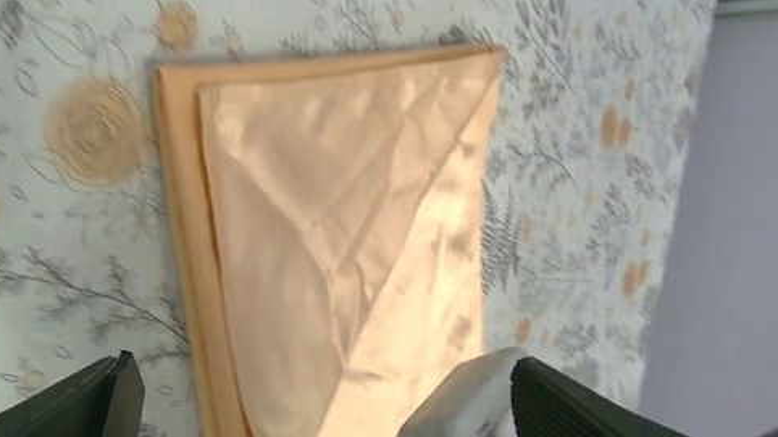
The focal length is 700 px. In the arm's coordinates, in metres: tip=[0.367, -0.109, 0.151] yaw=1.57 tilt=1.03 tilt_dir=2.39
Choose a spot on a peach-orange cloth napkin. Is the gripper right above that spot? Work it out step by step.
Peach-orange cloth napkin: at (320, 149)
Where the gripper would land: (17, 275)
Error right in the picture ≈ 0.142 m
Error up in the picture ≈ 0.042 m
Picture right, in the arm's axes = (cos(yaw), sin(yaw)) = (cos(1.57), sin(1.57)) = (0.001, 1.000)
Picture up, in the arm's axes = (-sin(yaw), cos(yaw)) = (-1.000, 0.001)
Move = error right * picture right + error up * picture up = 0.142 * (0.001, 1.000) + 0.042 * (-1.000, 0.001) = (-0.042, 0.142) m
Target = tip + move = (0.367, -0.109) + (-0.042, 0.142) = (0.325, 0.033) m
Length of the move = sqrt((-0.042)^2 + 0.142^2) = 0.148 m
Lined up (within 0.02 m)? 0.148 >= 0.02, so no
